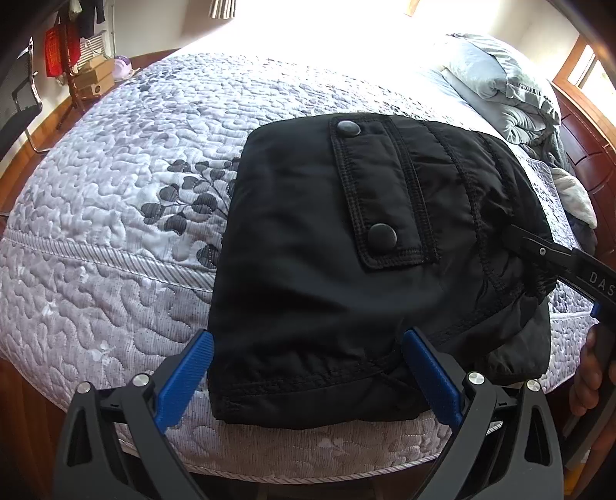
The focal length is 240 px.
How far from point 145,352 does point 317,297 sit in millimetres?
127

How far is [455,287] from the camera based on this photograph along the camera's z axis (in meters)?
0.130

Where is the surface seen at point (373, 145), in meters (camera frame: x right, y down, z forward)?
(0.057, -0.099, 0.178)

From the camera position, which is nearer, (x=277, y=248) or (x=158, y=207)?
(x=277, y=248)

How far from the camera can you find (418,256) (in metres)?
0.136

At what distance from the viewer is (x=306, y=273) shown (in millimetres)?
128

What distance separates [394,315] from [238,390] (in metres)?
0.092

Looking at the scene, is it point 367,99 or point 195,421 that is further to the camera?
point 367,99

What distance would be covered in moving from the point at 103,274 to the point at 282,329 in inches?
6.24

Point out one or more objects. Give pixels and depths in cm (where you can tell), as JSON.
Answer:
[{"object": "wooden headboard", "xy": [585, 127]}, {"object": "quilted bed", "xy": [116, 215], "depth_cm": 16.0}]

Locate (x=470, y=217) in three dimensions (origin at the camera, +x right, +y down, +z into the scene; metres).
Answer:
(0.119, -0.033, 0.140)

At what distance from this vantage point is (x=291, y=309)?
0.121 metres

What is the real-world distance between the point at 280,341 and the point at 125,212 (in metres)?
0.180

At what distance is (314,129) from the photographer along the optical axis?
0.648ft

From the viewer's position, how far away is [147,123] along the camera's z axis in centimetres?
22.5

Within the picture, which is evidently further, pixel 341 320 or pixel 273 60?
pixel 273 60

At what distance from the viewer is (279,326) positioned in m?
0.118

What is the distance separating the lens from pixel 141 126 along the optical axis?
0.220m
